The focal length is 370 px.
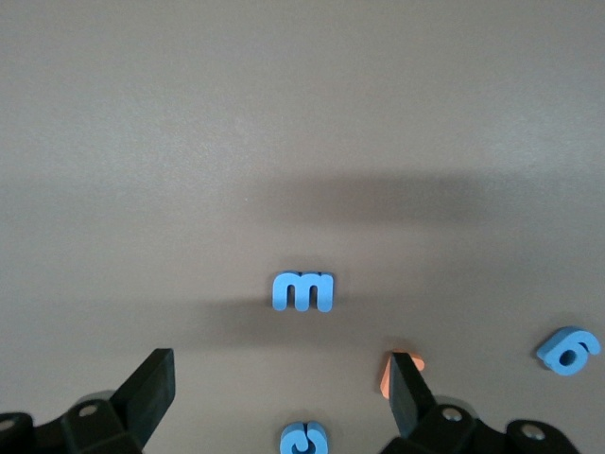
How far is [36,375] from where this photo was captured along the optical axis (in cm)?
24.0

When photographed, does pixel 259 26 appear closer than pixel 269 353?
Yes

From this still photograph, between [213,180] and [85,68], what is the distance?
0.10 meters

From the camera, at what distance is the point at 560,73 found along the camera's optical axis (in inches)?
8.48

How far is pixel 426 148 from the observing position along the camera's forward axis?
0.22m

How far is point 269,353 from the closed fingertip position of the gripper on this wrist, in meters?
0.08

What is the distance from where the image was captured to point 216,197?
0.736ft

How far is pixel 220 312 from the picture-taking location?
0.773 feet

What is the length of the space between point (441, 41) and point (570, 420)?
264mm

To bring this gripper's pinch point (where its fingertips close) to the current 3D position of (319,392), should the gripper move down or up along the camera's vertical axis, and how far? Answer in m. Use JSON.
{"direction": "down", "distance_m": 0.046}

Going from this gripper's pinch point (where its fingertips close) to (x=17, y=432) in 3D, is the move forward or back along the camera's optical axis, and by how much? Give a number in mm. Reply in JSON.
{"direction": "back", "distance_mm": 65}

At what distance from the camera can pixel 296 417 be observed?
24.7 centimetres

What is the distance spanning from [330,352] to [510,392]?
0.415 feet

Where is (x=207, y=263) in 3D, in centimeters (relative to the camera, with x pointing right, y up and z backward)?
(-6.2, -2.0, -23.1)

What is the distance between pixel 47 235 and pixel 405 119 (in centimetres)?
23.1

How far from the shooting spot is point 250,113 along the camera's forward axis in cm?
21.7

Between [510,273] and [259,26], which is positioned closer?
[259,26]

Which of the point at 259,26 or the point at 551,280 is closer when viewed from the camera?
the point at 259,26

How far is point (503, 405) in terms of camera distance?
0.25 m

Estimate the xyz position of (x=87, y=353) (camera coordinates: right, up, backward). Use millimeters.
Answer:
(-143, -80, -239)

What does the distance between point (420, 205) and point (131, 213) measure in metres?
0.18

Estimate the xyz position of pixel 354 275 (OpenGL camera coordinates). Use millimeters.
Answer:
(31, -28, -233)

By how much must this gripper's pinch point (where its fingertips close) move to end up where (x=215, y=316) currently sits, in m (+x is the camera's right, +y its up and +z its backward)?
(-0.048, 0.007, -0.072)

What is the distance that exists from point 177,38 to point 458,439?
0.23m

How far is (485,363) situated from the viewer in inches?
9.56
